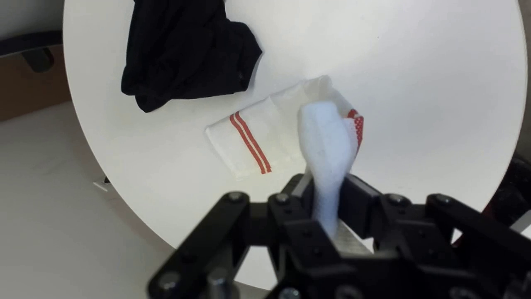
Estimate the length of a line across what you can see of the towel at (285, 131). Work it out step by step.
Physical span ≈ 14.4 cm
Endpoints: (275, 93), (295, 164)
Span in the image = sqrt((295 - 275)^2 + (164 - 93)^2) = 74 px
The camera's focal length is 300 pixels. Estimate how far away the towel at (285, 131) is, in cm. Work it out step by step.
Depth = focal length * physical span / span in the image = 300 * 14.4 / 74 = 58.4 cm
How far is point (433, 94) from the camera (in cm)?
46.9
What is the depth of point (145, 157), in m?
0.755
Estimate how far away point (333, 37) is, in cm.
48.9
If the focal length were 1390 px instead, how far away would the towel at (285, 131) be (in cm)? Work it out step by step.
Depth = focal length * physical span / span in the image = 1390 * 14.4 / 74 = 270.5 cm
